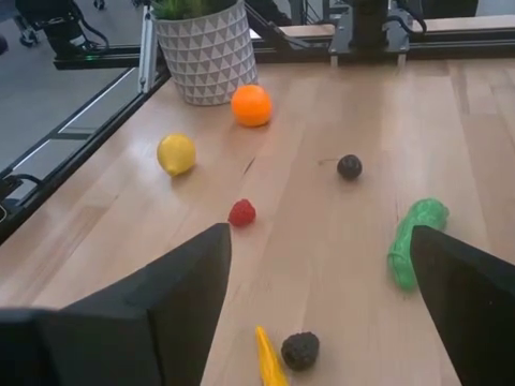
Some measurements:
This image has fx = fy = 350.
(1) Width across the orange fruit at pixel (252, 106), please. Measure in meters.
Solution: 0.05 m
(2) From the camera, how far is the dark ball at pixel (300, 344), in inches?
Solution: 9 in
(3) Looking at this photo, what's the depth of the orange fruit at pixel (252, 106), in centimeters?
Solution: 44 cm
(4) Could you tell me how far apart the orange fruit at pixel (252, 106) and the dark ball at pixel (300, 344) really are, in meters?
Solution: 0.30 m
